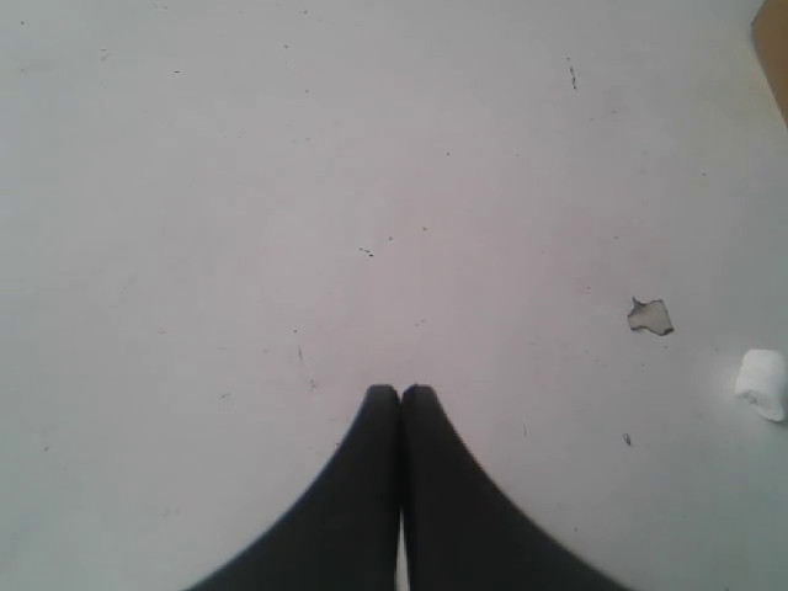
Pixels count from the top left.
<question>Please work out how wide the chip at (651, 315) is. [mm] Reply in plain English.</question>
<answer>It measures about 21 millimetres.</answer>
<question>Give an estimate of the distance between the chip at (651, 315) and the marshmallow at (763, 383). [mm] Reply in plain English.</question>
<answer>~56 millimetres</answer>
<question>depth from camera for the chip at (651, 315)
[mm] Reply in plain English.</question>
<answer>Maybe 295 millimetres.</answer>
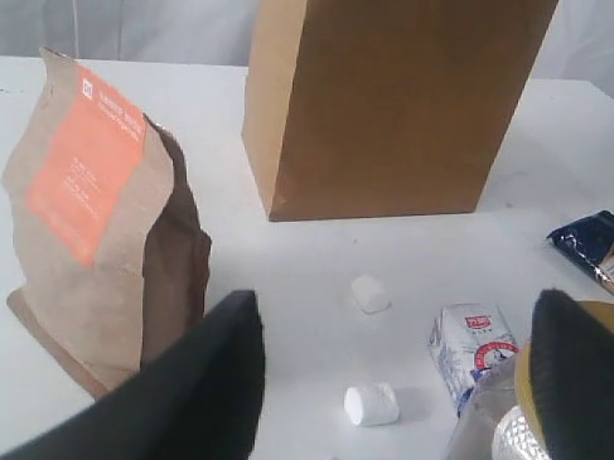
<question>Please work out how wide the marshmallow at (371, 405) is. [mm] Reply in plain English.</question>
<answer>It measures about 33 millimetres.</answer>
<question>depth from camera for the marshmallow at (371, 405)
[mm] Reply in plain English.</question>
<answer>Maybe 388 millimetres.</answer>
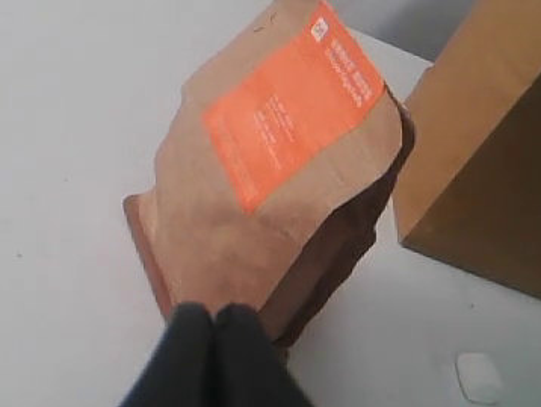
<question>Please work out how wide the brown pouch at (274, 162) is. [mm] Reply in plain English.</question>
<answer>It measures about 126 millimetres.</answer>
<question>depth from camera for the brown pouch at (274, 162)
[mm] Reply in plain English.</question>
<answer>Maybe 338 millimetres.</answer>
